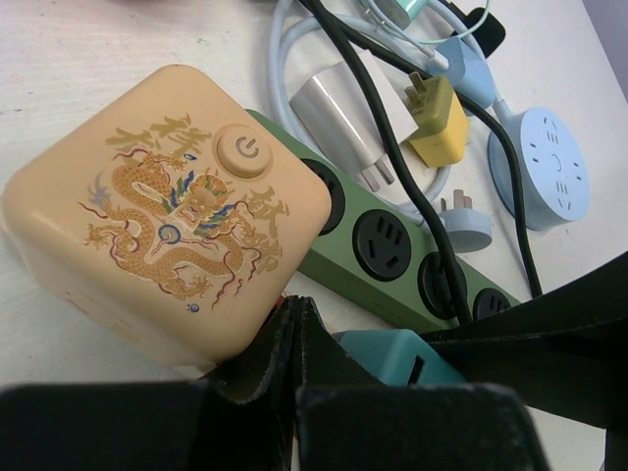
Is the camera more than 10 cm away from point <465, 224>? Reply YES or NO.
YES.
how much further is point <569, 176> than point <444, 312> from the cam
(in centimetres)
12.0 cm.
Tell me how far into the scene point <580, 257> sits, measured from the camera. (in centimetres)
35.8 cm.
